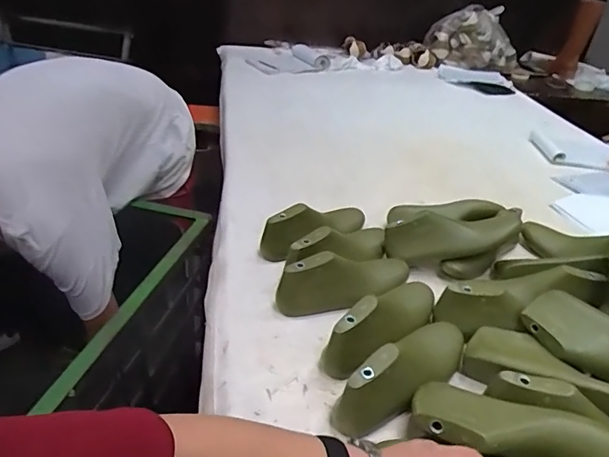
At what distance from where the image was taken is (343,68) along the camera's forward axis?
2106 mm

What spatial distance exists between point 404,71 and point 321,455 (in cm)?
205.3

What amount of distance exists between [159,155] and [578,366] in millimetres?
899

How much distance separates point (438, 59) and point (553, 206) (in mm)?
1322

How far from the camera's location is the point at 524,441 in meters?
0.541

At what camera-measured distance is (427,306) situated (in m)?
0.796

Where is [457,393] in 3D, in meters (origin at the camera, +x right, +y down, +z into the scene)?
(0.198, 0.212, 0.607)

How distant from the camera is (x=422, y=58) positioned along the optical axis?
2283mm

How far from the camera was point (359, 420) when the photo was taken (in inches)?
24.45

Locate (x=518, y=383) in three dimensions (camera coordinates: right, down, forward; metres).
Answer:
(0.275, 0.198, 0.604)

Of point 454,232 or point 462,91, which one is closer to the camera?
point 454,232

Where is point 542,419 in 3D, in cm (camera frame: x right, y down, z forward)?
(28.3, 22.6, 56.0)

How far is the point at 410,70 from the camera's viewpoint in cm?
221.0

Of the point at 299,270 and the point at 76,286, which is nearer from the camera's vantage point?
the point at 299,270

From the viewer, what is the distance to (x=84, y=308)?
2.982 ft

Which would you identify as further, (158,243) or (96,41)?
(96,41)

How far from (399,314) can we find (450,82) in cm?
167.3

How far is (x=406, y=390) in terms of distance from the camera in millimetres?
627

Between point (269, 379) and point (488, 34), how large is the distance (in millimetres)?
2211

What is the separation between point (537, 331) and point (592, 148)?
1.151 meters

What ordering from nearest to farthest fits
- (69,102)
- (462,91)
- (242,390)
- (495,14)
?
(242,390) < (69,102) < (462,91) < (495,14)

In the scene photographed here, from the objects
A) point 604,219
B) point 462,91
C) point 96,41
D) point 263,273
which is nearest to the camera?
point 263,273

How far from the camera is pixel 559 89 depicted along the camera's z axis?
234.2 centimetres
